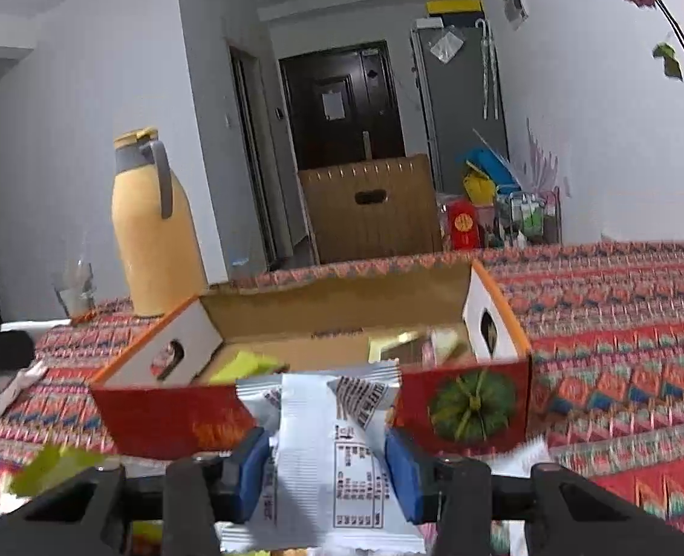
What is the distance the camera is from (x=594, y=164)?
1.48 metres

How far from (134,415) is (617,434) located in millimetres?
360

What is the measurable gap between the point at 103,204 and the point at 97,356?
9.364 feet

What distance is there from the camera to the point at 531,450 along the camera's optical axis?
24.8cm

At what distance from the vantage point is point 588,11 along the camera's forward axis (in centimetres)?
118.2

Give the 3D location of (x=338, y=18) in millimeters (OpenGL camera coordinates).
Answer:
(-20, 2875, -4376)

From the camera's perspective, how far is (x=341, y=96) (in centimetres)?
472.3

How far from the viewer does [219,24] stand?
10.401ft

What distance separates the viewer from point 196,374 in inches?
18.03

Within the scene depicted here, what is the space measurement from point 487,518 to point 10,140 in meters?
4.12

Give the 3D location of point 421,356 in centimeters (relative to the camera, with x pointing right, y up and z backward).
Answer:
(7.0, -6.8, -38.6)

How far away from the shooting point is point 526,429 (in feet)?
0.97

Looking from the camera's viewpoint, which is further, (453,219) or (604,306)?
(453,219)

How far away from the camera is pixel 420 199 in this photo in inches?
51.76

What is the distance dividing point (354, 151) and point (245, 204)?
6.140ft

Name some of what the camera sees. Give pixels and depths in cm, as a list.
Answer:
- open orange-and-red cardboard box (466, 410): 27.3 cm

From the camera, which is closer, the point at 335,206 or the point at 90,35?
the point at 335,206

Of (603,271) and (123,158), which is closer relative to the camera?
(603,271)
